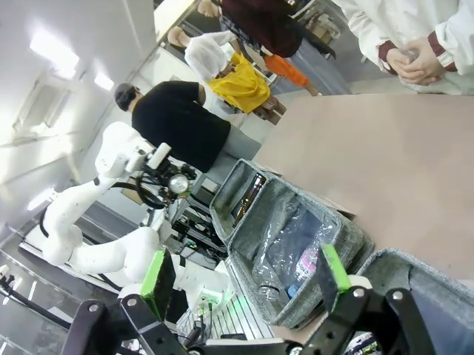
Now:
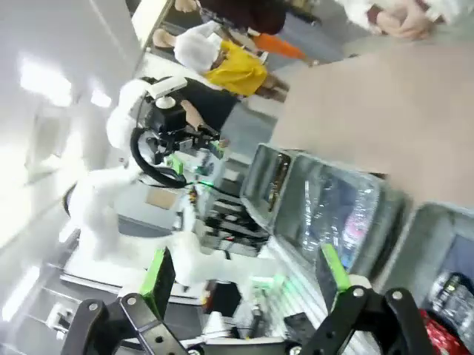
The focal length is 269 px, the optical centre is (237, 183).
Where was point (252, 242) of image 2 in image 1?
[213, 256]
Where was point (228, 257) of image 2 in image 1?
[182, 264]
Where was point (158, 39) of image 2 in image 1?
[173, 37]
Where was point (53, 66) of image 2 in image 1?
[66, 35]
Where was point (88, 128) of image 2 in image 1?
[84, 105]
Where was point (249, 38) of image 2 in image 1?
[260, 56]
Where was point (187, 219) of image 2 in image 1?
[155, 218]
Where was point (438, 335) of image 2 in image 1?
out of view
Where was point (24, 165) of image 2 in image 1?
[12, 125]
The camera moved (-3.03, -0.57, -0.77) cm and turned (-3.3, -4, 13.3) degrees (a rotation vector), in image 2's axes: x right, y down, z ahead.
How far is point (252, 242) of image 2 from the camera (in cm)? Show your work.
Match in image 1: (213, 256)
Lens distortion: small
With the camera's turn undone = (213, 256) rotated by (3.3, 4, -13.3) degrees = (247, 241)
Shift in x = 247 − 252 = -5 px, too small to triangulate
Depth by eye ≈ 263.1 cm
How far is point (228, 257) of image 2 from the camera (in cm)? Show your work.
Match in image 1: (182, 264)
Lens distortion: small
With the camera's turn undone = (182, 264) rotated by (3.3, 4, -13.3) degrees = (220, 255)
Shift in x = 220 − 228 = -8 px, too small to triangulate
Depth by eye ≈ 97.6 cm
